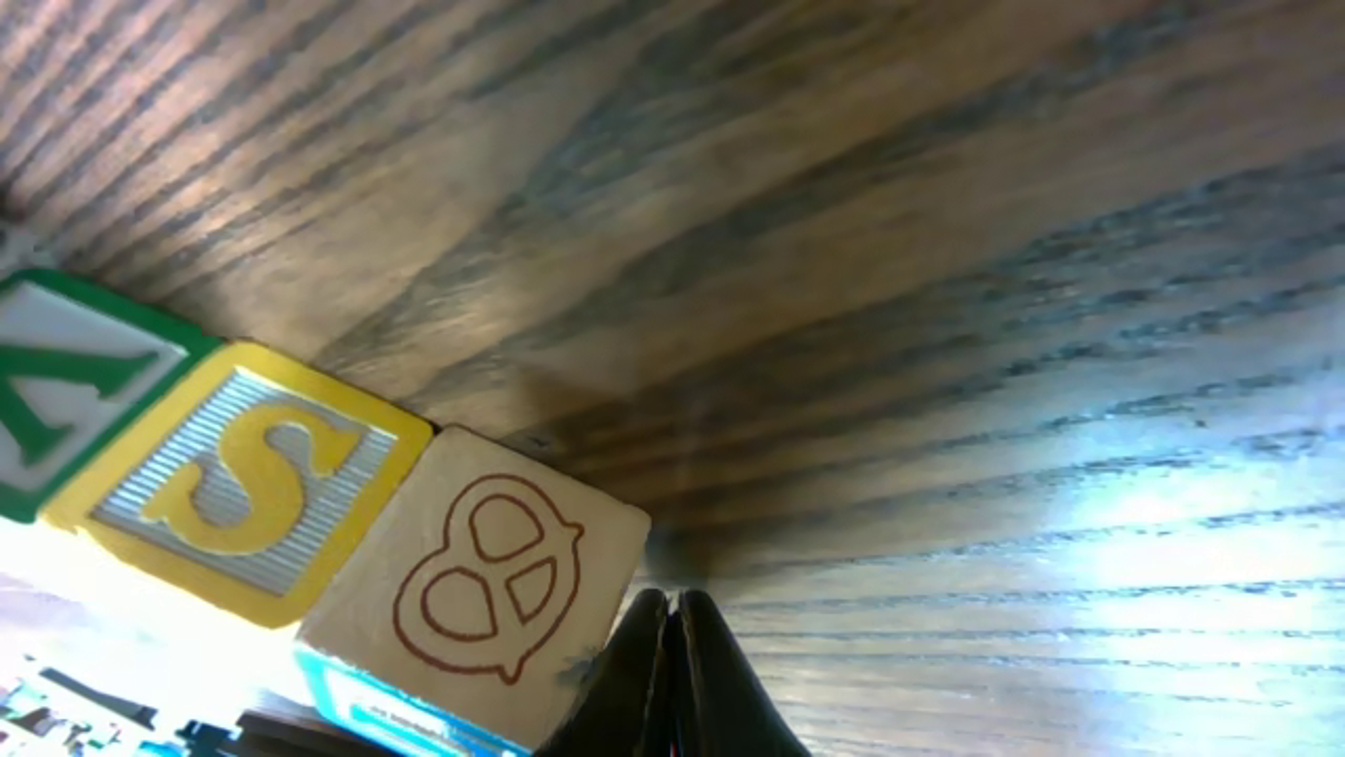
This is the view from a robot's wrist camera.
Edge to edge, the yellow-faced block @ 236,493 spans 30 mm.
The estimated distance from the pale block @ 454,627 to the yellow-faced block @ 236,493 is 30 mm.
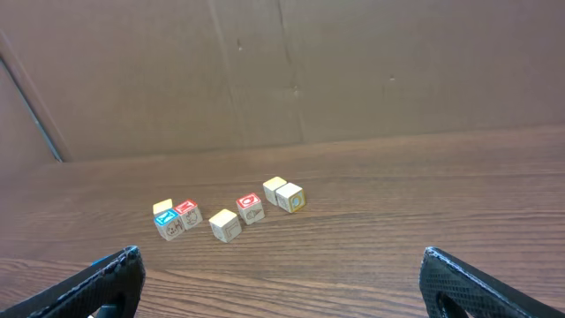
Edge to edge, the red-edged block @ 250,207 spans 32 mm.
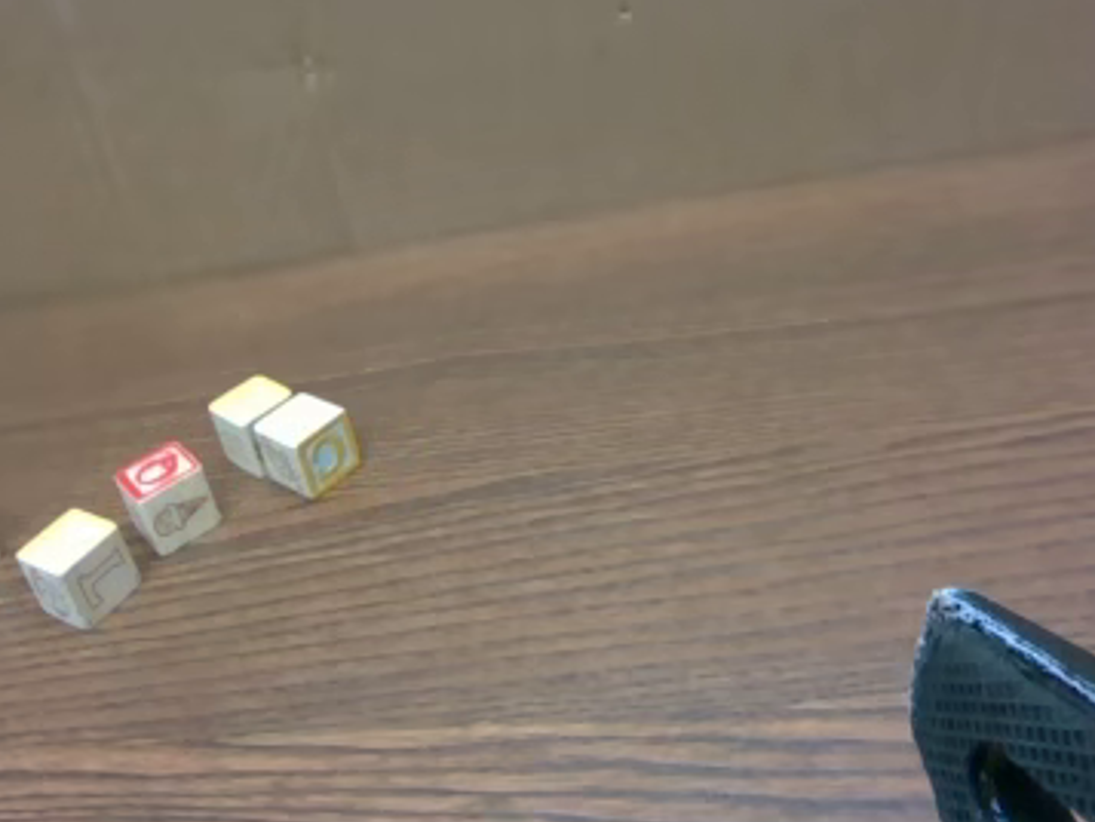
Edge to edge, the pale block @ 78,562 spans 38 mm.
